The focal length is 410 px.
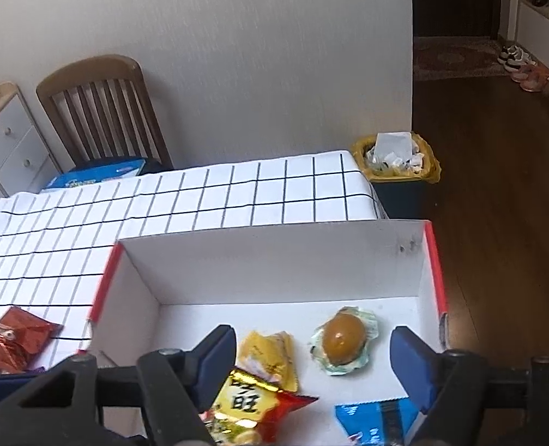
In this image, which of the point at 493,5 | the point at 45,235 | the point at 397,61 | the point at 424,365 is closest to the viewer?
the point at 424,365

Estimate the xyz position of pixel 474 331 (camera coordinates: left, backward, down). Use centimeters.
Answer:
(-58.9, -107.4, 32.2)

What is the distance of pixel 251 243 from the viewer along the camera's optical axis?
0.345 meters

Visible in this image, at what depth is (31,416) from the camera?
0.195ft

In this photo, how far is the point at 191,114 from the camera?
1258 mm

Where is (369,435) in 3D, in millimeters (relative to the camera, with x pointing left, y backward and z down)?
(-66, -258, 153)

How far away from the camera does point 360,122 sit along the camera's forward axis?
128.4 centimetres

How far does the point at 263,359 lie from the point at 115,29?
1091 mm

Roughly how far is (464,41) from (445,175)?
1504 millimetres

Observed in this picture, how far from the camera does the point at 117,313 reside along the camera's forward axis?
1.111 ft

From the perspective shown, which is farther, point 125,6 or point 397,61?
point 397,61

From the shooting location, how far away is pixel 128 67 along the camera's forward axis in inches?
39.22

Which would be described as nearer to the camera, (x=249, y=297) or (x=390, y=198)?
(x=249, y=297)

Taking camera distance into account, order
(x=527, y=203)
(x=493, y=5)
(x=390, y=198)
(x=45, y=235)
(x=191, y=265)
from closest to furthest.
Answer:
(x=191, y=265) < (x=45, y=235) < (x=390, y=198) < (x=527, y=203) < (x=493, y=5)

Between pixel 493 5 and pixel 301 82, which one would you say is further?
pixel 493 5

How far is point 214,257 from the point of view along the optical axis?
36.1cm

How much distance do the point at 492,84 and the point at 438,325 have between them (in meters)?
2.302

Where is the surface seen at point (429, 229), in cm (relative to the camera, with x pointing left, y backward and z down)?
(-12.0, -29.9, 0.4)

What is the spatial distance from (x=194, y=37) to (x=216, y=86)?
0.174 metres

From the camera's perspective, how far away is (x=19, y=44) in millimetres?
1026

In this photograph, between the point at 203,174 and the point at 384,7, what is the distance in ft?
2.613

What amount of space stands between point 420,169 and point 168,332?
3.205 feet

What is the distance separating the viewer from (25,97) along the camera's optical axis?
45.78 inches
